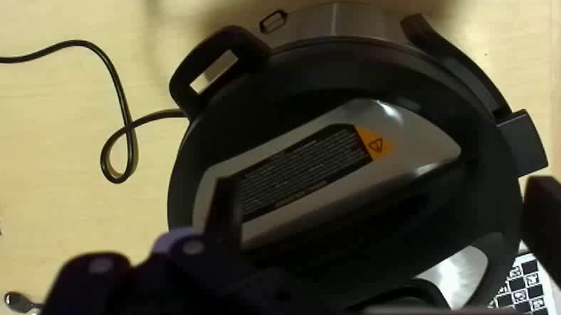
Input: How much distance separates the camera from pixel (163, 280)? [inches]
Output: 4.4 inches
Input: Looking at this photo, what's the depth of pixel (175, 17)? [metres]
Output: 0.599 metres
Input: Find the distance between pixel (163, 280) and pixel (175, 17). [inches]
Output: 20.9 inches
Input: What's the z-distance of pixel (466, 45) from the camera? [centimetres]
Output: 57.1 centimetres
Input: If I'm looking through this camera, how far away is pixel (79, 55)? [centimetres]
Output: 63.4 centimetres
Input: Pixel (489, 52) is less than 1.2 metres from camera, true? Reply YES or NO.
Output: YES
